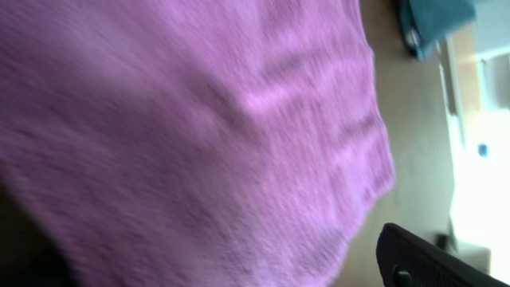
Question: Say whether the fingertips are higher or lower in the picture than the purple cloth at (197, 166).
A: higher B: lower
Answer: B

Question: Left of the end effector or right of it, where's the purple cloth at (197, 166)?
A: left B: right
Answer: A

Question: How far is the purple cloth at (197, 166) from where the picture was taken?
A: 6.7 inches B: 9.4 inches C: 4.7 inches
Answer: C

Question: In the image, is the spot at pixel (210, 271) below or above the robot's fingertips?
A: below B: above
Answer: A

